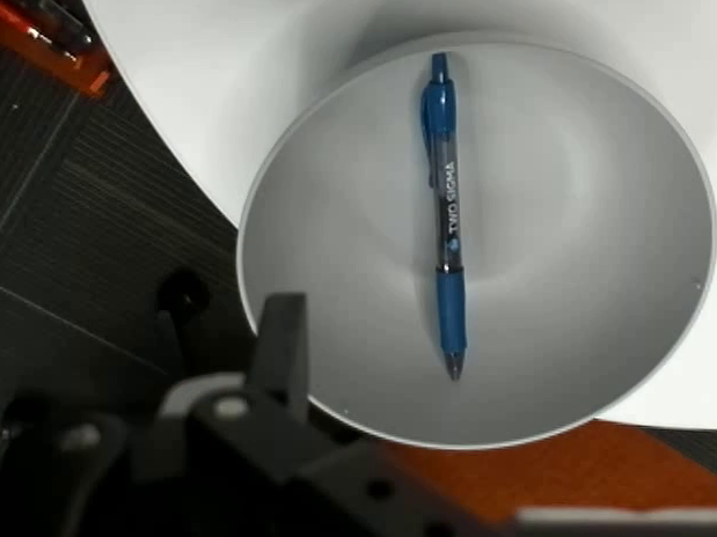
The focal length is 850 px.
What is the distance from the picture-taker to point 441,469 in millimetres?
1322

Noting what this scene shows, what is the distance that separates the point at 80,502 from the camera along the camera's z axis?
0.317 ft

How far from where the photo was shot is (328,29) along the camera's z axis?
32.7 cm

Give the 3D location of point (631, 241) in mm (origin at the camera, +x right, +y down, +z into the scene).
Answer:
(114, -11, 351)

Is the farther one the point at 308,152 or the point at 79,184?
the point at 79,184

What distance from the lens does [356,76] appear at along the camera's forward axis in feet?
0.92

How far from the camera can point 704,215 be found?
305 mm

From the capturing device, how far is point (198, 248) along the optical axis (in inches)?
46.28

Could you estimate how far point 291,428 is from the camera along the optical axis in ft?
0.37

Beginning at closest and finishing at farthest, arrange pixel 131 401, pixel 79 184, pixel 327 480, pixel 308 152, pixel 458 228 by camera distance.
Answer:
pixel 327 480 < pixel 308 152 < pixel 458 228 < pixel 79 184 < pixel 131 401

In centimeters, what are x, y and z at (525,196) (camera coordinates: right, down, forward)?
(7.3, -3.2, 37.0)

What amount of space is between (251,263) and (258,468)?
0.20 metres

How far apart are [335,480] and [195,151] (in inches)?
10.75

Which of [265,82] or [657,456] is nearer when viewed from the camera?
[265,82]

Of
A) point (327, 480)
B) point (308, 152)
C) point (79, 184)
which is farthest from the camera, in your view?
point (79, 184)

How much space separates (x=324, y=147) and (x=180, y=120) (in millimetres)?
60

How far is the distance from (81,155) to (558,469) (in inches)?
34.19

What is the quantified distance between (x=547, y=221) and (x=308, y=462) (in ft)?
0.97

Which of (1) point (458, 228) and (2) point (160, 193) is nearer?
(1) point (458, 228)

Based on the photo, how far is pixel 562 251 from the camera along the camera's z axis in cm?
37.9

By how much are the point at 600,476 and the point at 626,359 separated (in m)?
1.13

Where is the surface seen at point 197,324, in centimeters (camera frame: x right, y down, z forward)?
(-23.3, 8.1, 124.3)

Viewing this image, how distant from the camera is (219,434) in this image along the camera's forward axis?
11.0 centimetres
